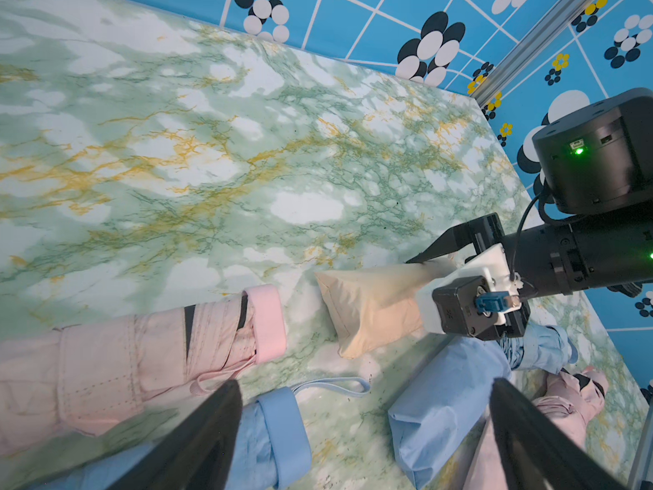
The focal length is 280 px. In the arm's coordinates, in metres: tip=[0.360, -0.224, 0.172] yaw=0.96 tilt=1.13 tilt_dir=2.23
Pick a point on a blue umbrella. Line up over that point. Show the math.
Blue umbrella: at (276, 433)
Spot straight below the gripper: (258, 411)
Gap right in the image ≈ 0.012 m
Gap up in the image ≈ -0.011 m
Image right, in the arm's axes = (cos(yaw), sin(yaw)) = (cos(0.96), sin(0.96)) = (0.574, 0.819)
Image up, in the arm's axes = (-sin(yaw), cos(yaw)) = (-0.819, 0.574)
Move = gap right × image right + gap up × image up = 0.012 × (0.574, 0.819) + (-0.011) × (-0.819, 0.574) = (0.016, 0.004) m
New position = tip + move = (0.360, -0.224) + (0.016, 0.004) = (0.376, -0.220) m
Length of the move = √(0.016² + 0.004²) = 0.016 m
Lined up before moving (within 0.02 m)? 0.016 < 0.02, so yes
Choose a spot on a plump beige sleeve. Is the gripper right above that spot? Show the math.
Plump beige sleeve: at (370, 302)
Spot straight below the gripper: (258, 411)
Gap right in the image ≈ 0.075 m
Gap up in the image ≈ 0.078 m
Image right, in the arm's axes = (cos(yaw), sin(yaw)) = (cos(0.96), sin(0.96)) = (0.574, 0.819)
Image up, in the arm's axes = (-sin(yaw), cos(yaw)) = (-0.819, 0.574)
Move = gap right × image right + gap up × image up = 0.075 × (0.574, 0.819) + 0.078 × (-0.819, 0.574) = (-0.021, 0.106) m
New position = tip + move = (0.360, -0.224) + (-0.021, 0.106) = (0.339, -0.118) m
Length of the move = √((-0.021)² + 0.106²) = 0.108 m
Lined up (within 0.02 m)? 0.108 ≥ 0.02, so no
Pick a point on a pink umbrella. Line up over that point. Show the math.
Pink umbrella: at (142, 346)
Spot straight below the gripper: (258, 411)
Gap right in the image ≈ -0.076 m
Gap up in the image ≈ 0.030 m
Image right, in the arm's axes = (cos(yaw), sin(yaw)) = (cos(0.96), sin(0.96)) = (0.574, 0.819)
Image up, in the arm's axes = (-sin(yaw), cos(yaw)) = (-0.819, 0.574)
Move = gap right × image right + gap up × image up = -0.076 × (0.574, 0.819) + 0.030 × (-0.819, 0.574) = (-0.068, -0.045) m
New position = tip + move = (0.360, -0.224) + (-0.068, -0.045) = (0.292, -0.269) m
Length of the move = √((-0.068)² + (-0.045)²) = 0.082 m
Lined up before moving (within 0.02 m)? 0.082 ≥ 0.02, so no
